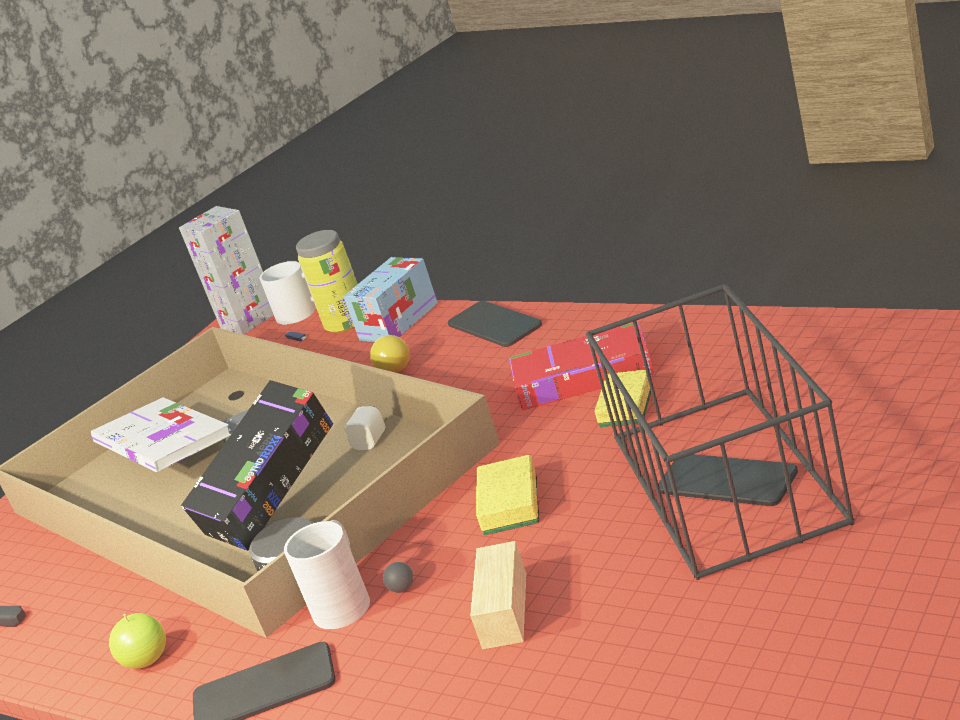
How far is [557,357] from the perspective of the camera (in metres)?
1.894

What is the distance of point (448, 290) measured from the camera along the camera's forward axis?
12.283ft

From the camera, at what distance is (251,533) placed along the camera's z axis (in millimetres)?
1714

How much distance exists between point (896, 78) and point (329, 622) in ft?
8.237

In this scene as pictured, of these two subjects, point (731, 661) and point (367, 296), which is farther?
point (367, 296)

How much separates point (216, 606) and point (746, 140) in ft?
9.128

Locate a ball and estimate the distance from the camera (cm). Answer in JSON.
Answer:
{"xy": [390, 353], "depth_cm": 202.7}

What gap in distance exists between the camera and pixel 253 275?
2.320 m

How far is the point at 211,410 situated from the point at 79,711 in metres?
0.627

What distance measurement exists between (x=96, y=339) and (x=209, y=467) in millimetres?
2522

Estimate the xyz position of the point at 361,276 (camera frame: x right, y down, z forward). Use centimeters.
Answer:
(-33.1, -23.3, 398.2)

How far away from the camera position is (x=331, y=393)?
2041 millimetres

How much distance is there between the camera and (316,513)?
1789 millimetres

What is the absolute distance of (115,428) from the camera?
201.2cm

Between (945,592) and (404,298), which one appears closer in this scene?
(945,592)

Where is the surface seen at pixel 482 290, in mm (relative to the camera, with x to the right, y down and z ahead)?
(6, -180, 3686)

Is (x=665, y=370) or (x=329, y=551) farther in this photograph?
(x=665, y=370)

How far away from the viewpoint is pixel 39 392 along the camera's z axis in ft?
12.821
